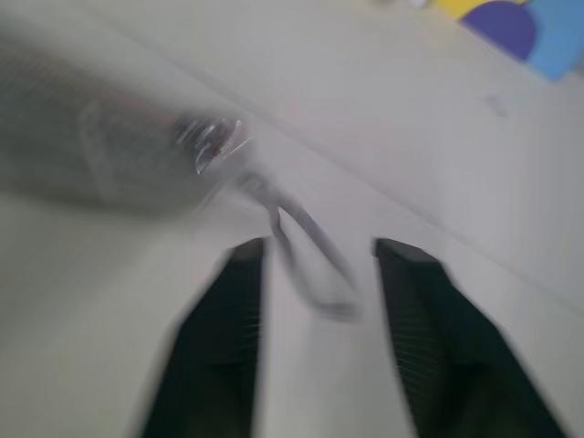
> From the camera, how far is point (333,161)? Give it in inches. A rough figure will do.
11 in.
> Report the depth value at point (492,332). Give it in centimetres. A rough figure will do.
6 cm.
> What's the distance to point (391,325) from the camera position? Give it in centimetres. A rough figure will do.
8 cm.
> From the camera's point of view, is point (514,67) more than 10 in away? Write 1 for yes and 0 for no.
1
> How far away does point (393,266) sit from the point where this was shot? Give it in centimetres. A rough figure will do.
8 cm.
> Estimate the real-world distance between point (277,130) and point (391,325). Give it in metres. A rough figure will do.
0.21 m.
